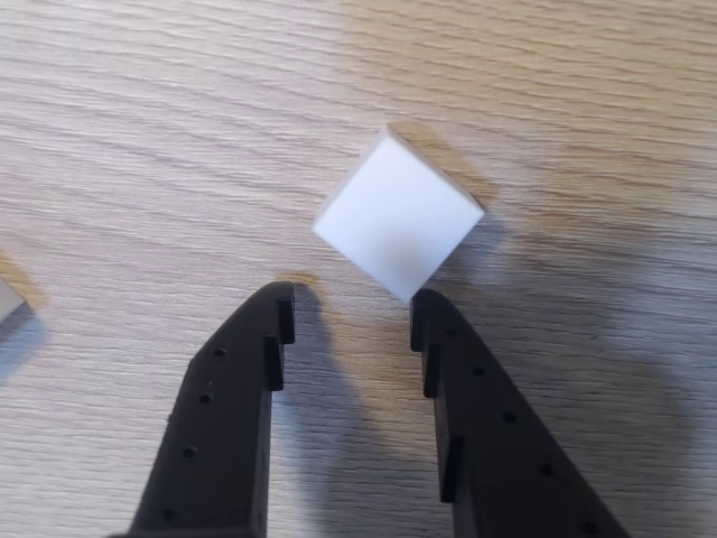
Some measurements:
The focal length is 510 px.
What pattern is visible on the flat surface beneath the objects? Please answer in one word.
Woodgrain
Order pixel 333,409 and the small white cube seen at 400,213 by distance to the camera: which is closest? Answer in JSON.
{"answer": "small white cube seen at 400,213"}
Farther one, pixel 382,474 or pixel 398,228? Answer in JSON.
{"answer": "pixel 382,474"}
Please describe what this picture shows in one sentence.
Two black gripper fingers are positioned above a light wood-grain surface, with a white cube-shaped block near their tips and part of another pale block at the left edge.
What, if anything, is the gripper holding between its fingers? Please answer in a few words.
Nothing is being held.
